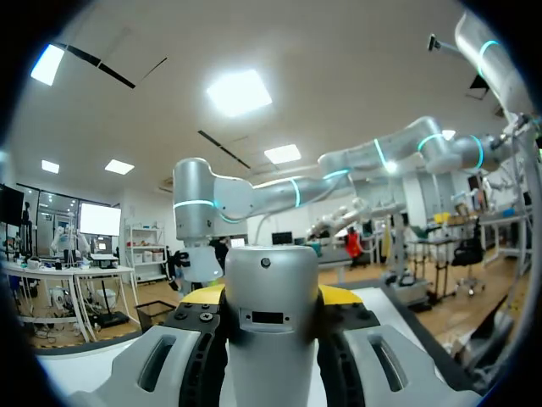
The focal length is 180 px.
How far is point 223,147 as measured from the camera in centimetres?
291.7

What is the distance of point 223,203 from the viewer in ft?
1.440

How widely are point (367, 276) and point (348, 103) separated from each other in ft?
9.784

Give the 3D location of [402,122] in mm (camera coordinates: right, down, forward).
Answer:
(2217, -1520, 2265)

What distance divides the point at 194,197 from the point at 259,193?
188 millimetres

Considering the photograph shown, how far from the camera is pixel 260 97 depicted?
176.7 centimetres

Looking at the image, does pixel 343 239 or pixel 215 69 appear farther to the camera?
pixel 343 239

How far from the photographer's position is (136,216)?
12.472ft

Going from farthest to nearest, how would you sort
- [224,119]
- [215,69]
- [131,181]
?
[131,181] > [224,119] > [215,69]

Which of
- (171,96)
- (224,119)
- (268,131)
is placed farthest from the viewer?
(268,131)

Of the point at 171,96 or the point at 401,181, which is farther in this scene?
the point at 401,181

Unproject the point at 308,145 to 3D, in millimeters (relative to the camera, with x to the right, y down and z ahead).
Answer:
(625, -1205, 3172)

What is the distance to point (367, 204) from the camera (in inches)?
59.63

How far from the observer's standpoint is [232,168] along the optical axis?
3.808 m

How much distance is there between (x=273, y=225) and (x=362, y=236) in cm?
249.8

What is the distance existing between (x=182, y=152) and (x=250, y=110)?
1.531 m

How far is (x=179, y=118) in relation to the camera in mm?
1964

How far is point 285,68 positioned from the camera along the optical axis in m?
1.468

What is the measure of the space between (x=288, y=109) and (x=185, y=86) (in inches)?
54.51

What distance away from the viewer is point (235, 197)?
0.459 metres

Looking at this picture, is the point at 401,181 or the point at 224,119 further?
the point at 401,181

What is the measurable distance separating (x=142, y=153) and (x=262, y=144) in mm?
2271

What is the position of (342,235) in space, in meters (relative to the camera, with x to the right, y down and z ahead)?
(1.754, 0.663, 4.428)
